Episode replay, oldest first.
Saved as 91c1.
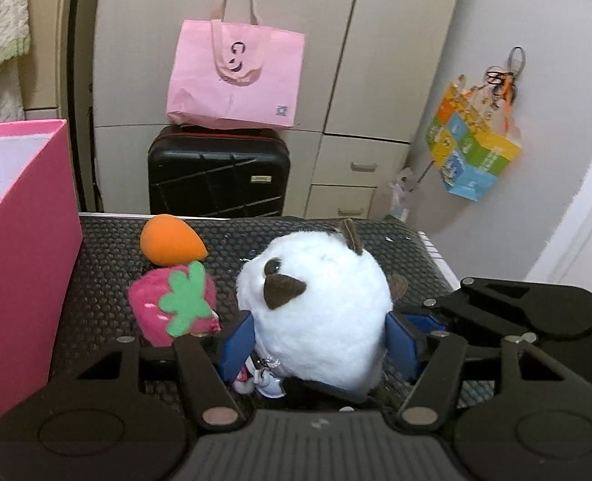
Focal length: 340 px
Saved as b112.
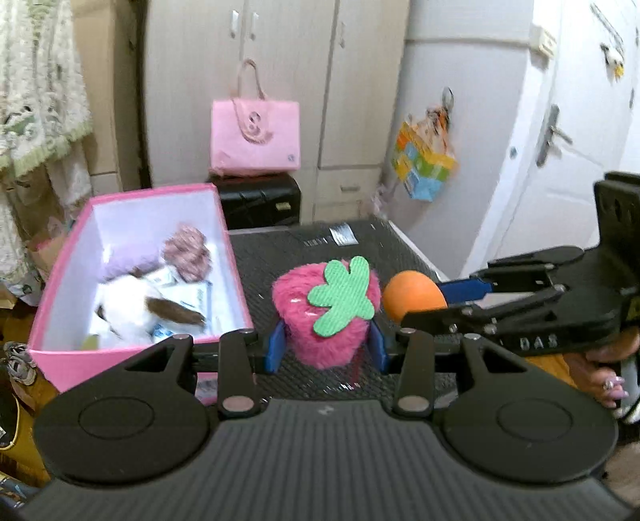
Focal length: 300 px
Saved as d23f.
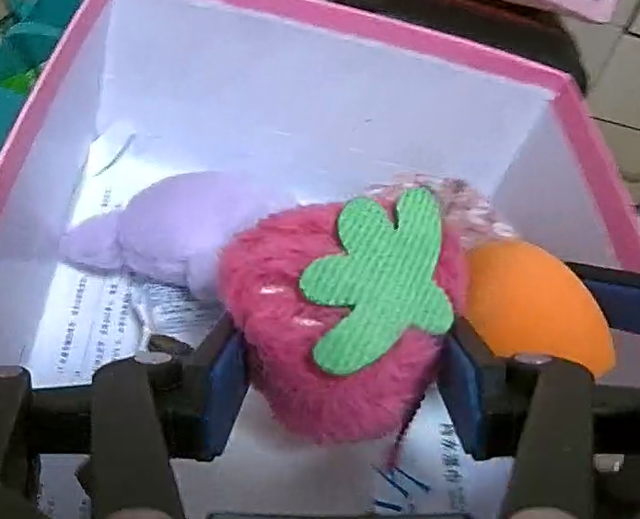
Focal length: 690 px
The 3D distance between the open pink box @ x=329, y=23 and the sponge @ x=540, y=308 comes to 16 cm.
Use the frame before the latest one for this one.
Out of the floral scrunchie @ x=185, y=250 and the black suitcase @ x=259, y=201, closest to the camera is the floral scrunchie.
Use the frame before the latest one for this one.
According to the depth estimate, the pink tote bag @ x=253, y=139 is 96 cm from the camera.
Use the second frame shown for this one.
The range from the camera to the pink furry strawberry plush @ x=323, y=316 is 13 cm.
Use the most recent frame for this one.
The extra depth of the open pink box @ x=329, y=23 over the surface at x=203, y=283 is 4 cm.
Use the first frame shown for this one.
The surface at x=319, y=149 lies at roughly 106 cm from the camera.
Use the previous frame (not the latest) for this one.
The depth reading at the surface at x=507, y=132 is 73 cm.
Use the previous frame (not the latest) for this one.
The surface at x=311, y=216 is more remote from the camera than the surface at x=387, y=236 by 84 cm.
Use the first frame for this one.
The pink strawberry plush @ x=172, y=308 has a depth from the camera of 18 cm.
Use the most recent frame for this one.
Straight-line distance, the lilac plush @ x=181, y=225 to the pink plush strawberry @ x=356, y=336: 13 cm.
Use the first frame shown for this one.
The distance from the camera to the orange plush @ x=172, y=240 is 24 cm.
